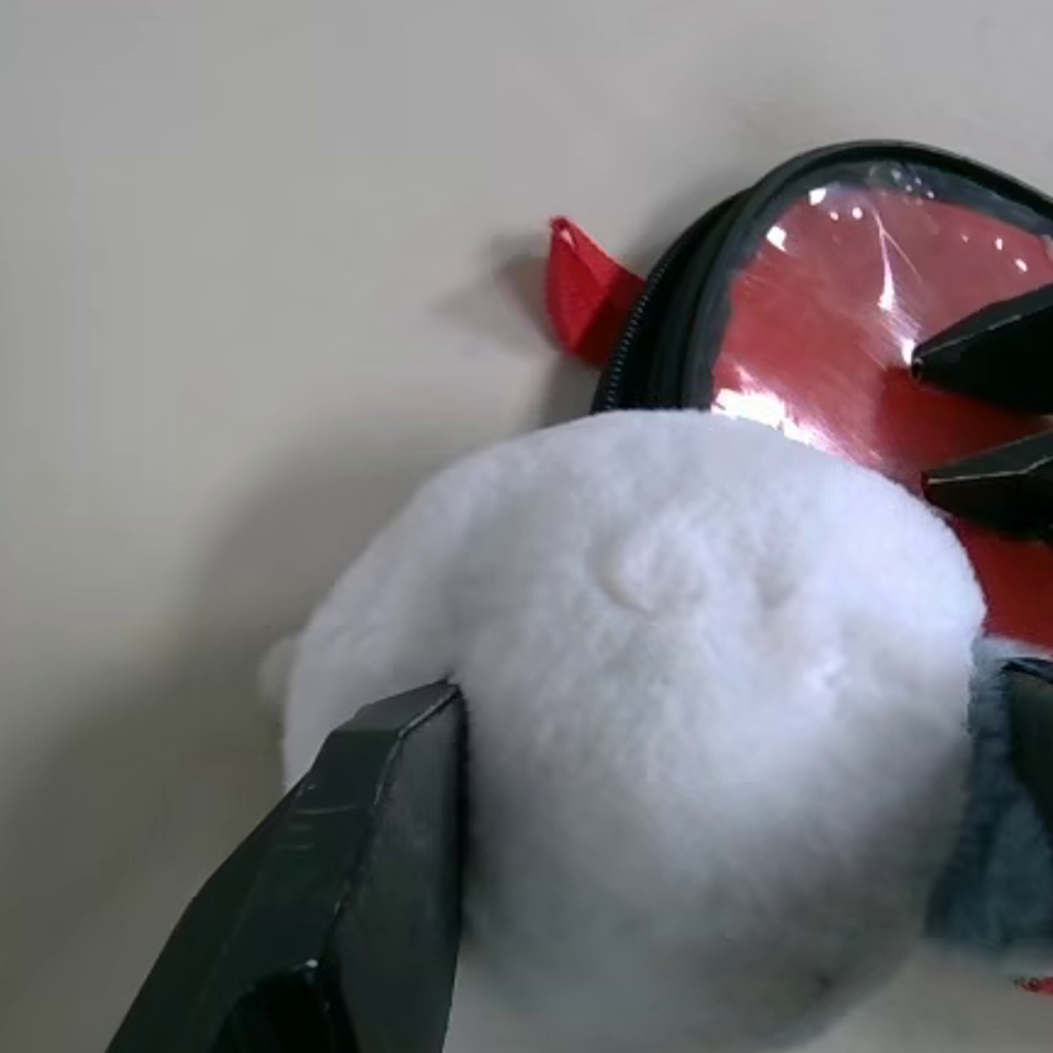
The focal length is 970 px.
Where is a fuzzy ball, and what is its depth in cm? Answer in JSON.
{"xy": [673, 712], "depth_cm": 8.4}
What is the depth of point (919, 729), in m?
0.091
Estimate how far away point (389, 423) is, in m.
0.157
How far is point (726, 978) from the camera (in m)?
0.085
